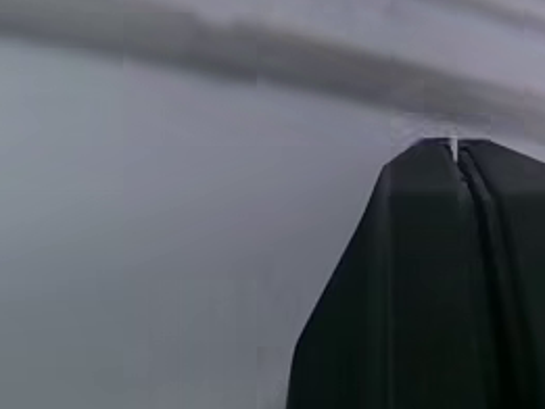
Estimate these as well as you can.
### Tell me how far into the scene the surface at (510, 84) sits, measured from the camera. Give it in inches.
4.2 inches.

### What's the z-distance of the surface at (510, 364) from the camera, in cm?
6.2 centimeters.

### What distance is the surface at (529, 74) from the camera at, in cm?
10.8 centimeters.

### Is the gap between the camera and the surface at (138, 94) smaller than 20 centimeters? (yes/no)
Yes.

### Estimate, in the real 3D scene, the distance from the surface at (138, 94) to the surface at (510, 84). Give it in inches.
2.0 inches.

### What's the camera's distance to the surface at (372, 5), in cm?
9.9 centimeters.

